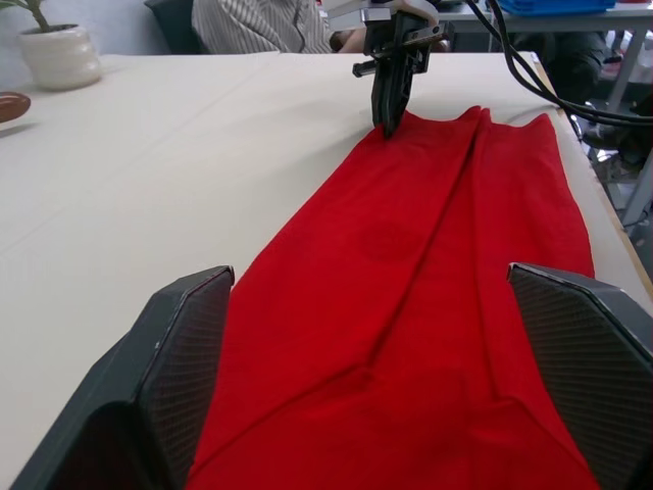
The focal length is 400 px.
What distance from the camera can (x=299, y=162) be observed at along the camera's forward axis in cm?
34.5

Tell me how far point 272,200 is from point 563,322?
0.239 meters

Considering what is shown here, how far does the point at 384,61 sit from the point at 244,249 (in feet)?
0.730

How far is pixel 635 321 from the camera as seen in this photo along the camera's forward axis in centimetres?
6.6

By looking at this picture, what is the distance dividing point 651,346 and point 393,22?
0.342m

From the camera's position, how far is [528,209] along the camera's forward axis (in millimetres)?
260

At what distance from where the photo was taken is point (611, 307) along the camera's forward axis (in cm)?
6.8

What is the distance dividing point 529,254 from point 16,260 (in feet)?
1.046

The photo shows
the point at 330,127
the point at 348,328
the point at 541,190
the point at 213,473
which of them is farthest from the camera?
the point at 330,127

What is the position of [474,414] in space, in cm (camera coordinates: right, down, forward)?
(5.6, 6.4, 15.0)

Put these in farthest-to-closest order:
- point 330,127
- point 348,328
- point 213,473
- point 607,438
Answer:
1. point 330,127
2. point 348,328
3. point 213,473
4. point 607,438

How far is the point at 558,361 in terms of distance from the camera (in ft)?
0.264

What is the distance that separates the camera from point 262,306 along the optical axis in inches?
7.97

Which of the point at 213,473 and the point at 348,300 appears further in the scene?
the point at 348,300

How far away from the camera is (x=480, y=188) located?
0.282m

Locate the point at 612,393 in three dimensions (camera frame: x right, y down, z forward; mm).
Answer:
(48, 25, 66)

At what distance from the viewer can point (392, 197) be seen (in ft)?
0.931

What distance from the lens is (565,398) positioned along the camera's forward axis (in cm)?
7.8

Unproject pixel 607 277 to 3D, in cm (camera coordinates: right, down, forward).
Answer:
(15.1, 1.8, 21.3)

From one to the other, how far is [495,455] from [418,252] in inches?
4.57

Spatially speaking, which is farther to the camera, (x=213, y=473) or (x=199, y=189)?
(x=199, y=189)

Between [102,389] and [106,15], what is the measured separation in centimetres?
89.7

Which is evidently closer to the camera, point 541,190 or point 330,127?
point 541,190
